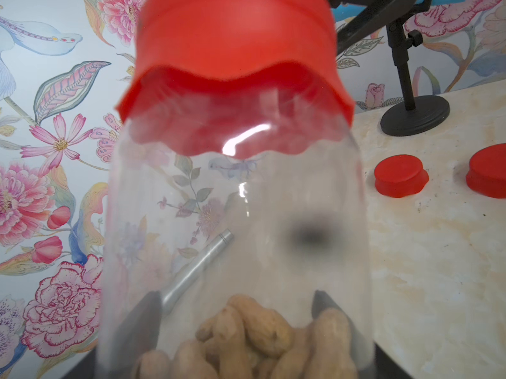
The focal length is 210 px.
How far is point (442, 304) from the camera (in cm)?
23.3
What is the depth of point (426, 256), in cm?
27.1
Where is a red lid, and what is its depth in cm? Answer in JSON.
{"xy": [401, 175], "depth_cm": 34.0}
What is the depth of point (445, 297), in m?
0.235
